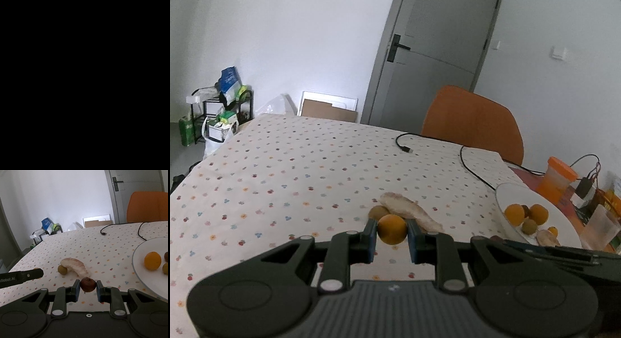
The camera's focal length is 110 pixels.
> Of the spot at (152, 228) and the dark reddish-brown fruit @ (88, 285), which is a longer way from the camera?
spot at (152, 228)
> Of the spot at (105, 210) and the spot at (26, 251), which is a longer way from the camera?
spot at (26, 251)
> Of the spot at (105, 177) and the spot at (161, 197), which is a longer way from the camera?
spot at (105, 177)
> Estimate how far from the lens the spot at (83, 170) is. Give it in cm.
128.5
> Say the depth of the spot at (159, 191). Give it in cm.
108.2
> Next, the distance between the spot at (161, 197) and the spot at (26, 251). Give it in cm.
278.7
